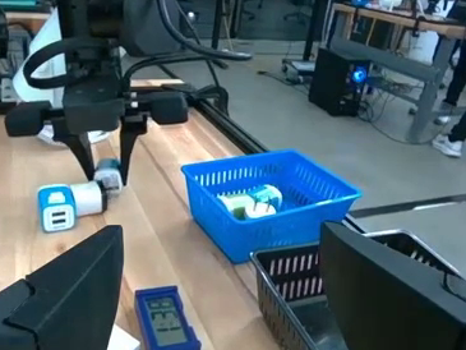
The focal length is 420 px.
sideways move to the blue digital clock @ column 171, row 342: left: 1.0 in
required lateral move for the blue bin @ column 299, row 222: right
depth at the blue bin: 15.1 in
fingers-to-blue digital clock @ column 171, row 342 vertical offset, tool frame: down: 6.1 in
